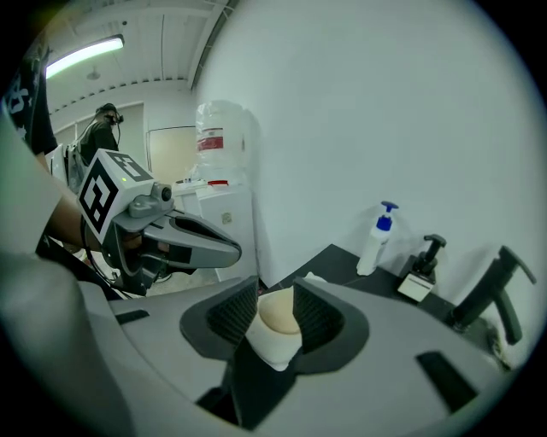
Which of point (348, 279) and point (253, 261) is at the greater distance from the camera? Reply in plain English. Of point (348, 279) and point (253, 261), the more remote from the camera is point (253, 261).
Which of point (201, 106) and the blue-capped pump bottle at (376, 241) is at the greater distance from the camera? Reply in plain English. Of point (201, 106) and the blue-capped pump bottle at (376, 241), the more remote from the camera is point (201, 106).
Which of point (227, 112) and point (183, 259) is at the greater distance from the camera? Reply in plain English. Of point (227, 112) and point (183, 259), the more remote from the camera is point (227, 112).
Which of point (244, 156) and point (373, 127) is at the greater distance from the camera? Reply in plain English. Of point (244, 156) and point (373, 127), the more remote from the camera is point (244, 156).
How far apart are point (227, 112) and the blue-capped pump bottle at (376, 241) in real space, point to point? Reply in plain English. The vector from point (227, 112) to the blue-capped pump bottle at (376, 241) has a length of 784 millimeters.
